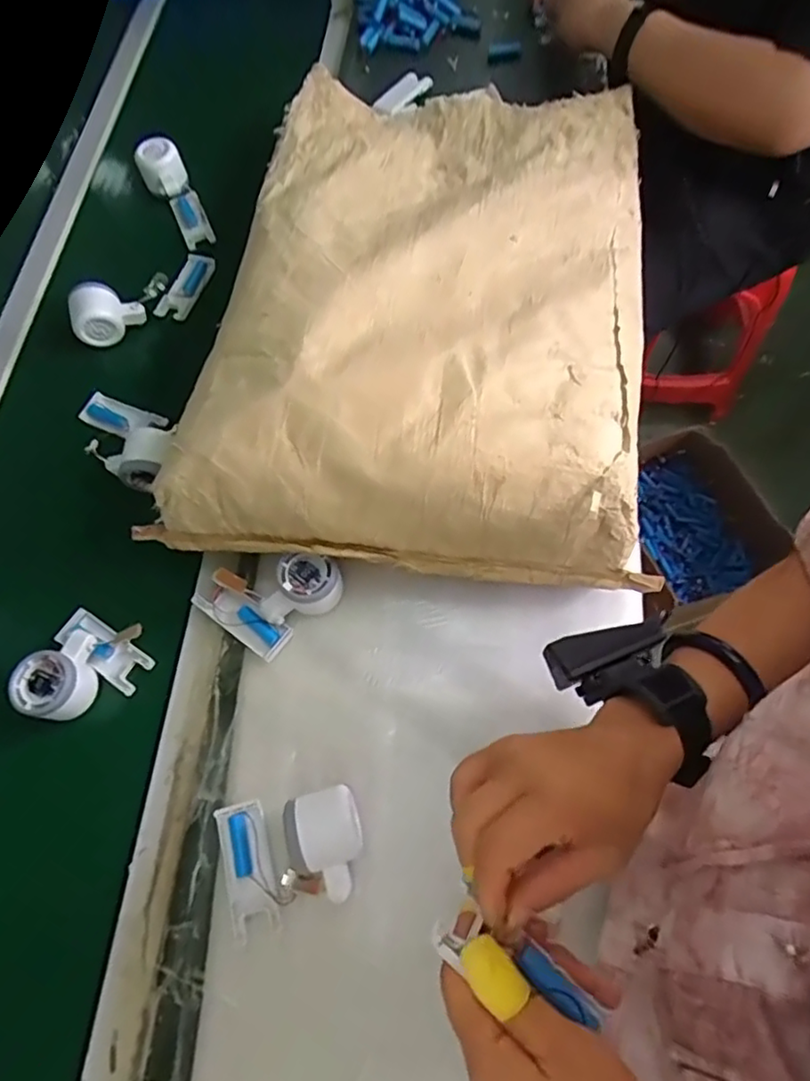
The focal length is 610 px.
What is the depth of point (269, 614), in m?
0.569
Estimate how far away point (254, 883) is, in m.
0.482
